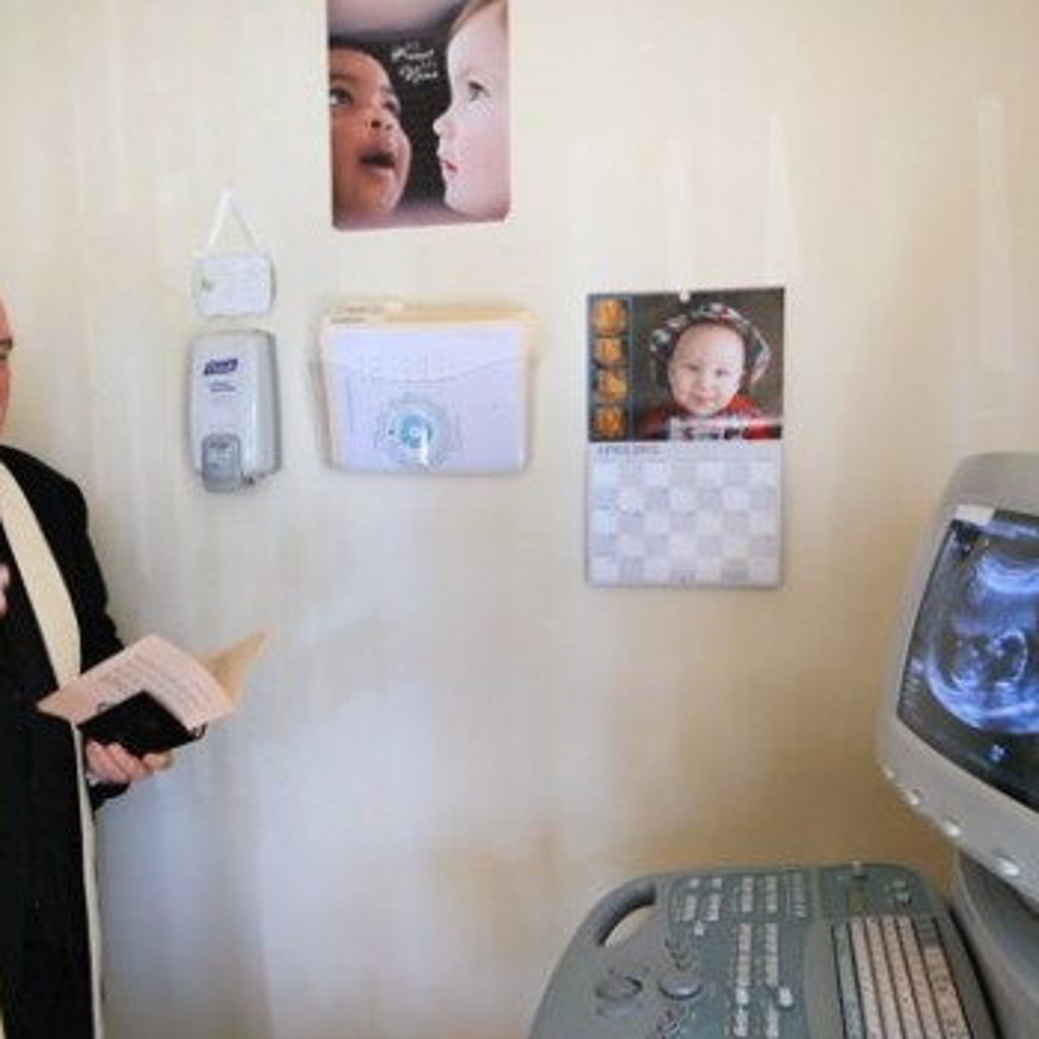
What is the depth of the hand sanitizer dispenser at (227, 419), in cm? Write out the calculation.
Edges: (227, 329), (236, 491)
Real span ≈ 26.0 cm
Span in pixels = √((236 − 227)² + (491 − 329)²) = 162 px
Focal length ≈ 1050 px
Depth = focal length × real span / span in pixels = 1050 × 26.0 / 162 = 168.5 cm
